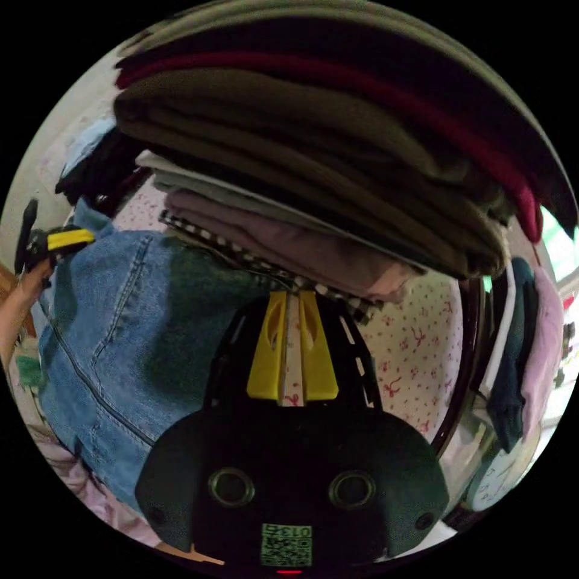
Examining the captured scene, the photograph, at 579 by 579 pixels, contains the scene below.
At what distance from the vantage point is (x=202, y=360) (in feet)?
0.55
